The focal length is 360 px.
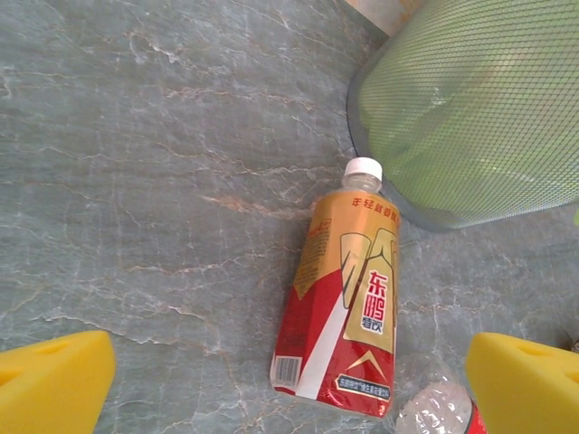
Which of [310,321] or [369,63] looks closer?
[310,321]

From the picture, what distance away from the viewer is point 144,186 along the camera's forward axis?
0.23 metres

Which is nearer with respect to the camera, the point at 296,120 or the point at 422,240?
the point at 296,120

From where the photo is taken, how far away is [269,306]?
0.25 metres

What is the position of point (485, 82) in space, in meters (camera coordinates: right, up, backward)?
(0.135, 0.091, -0.238)

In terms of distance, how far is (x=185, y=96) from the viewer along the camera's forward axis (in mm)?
270

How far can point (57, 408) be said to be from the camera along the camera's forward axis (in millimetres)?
72

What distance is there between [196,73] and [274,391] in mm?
243

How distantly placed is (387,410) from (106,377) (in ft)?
0.56

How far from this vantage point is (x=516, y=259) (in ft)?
1.45

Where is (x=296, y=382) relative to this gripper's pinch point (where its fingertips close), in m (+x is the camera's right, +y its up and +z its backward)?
(0.005, -0.058, -0.105)

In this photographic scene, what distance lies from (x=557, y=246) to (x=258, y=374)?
1.634 feet

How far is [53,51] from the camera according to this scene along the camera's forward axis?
230 millimetres

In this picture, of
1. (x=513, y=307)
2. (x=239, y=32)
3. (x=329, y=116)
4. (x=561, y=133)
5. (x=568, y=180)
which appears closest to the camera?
(x=561, y=133)

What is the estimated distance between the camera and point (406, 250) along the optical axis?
13.53 inches

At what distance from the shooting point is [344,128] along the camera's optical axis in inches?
13.78

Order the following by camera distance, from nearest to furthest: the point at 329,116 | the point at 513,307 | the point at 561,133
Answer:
1. the point at 561,133
2. the point at 329,116
3. the point at 513,307

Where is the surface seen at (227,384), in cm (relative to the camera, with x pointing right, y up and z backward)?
(-3.6, -10.5, -22.3)

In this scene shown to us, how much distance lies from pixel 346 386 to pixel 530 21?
23.6 cm

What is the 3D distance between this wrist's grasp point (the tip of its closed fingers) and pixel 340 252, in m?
0.14

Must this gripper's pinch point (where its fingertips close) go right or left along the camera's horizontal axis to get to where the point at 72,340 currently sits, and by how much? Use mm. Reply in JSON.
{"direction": "left", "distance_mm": 51}

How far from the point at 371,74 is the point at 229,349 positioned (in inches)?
11.03

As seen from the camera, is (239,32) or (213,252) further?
(239,32)

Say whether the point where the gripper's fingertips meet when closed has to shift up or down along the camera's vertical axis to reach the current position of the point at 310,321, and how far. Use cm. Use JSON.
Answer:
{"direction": "down", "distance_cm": 2.7}

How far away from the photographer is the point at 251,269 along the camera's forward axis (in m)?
0.25

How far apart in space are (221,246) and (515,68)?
0.728 feet

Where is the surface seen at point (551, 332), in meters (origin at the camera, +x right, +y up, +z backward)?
(0.327, -0.140, -0.432)
